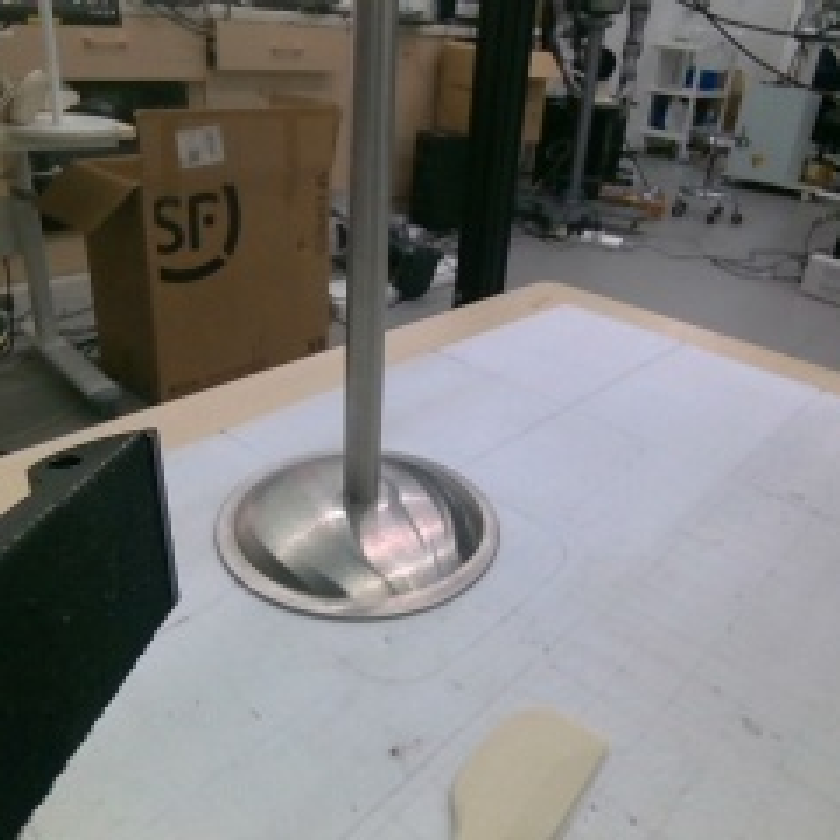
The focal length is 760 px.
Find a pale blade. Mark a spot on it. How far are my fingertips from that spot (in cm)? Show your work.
Where the fingertips would meet: pixel (523, 470), depth ≈ 11.4 cm
Pale blade: pixel (523, 778), depth ≈ 28.2 cm
Forward = object depth - fingertip depth = 28.2 - 11.4 = 16.8 cm
Right of the fingertips ≈ 1.4 cm
Down from the fingertips ≈ 12.6 cm
Distance = √(forward² + right² + down²) = √(16.8² + 1.4² + 12.6²) = 21.0 cm
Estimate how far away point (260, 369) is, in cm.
207.0
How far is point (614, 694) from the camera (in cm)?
32.2
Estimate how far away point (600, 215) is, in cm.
418.5
